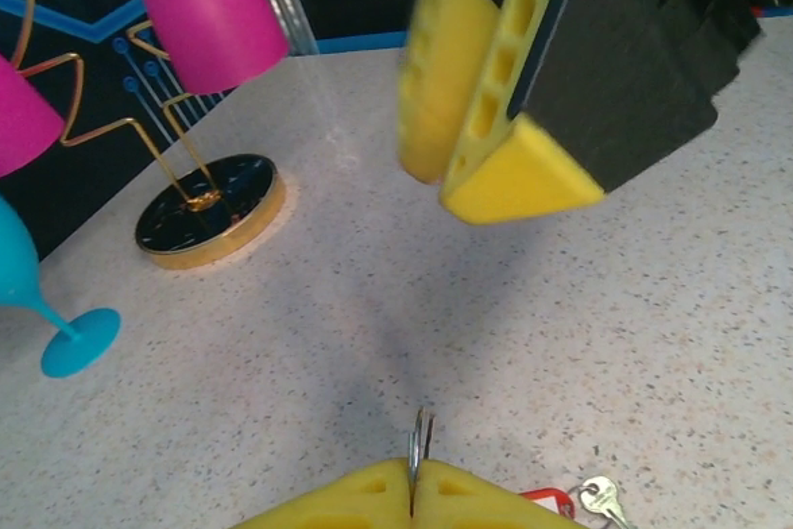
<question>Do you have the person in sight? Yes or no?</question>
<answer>No</answer>
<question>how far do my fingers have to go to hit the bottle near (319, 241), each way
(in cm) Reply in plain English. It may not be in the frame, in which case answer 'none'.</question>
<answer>none</answer>
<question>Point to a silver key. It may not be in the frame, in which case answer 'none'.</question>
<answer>(603, 502)</answer>
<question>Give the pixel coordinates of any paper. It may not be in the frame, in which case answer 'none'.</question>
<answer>none</answer>
